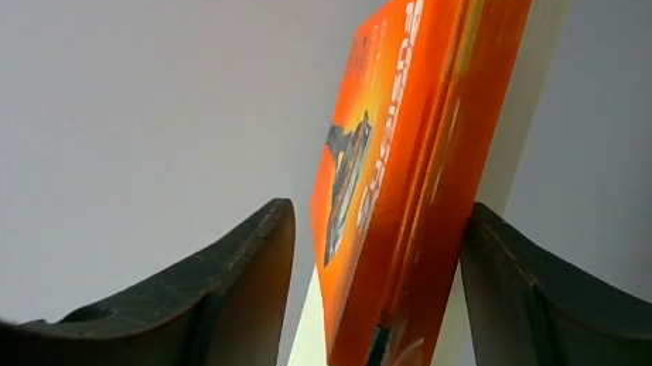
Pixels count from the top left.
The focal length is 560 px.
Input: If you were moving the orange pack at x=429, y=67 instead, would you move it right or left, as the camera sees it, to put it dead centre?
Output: left
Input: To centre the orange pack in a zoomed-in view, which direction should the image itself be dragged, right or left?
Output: left
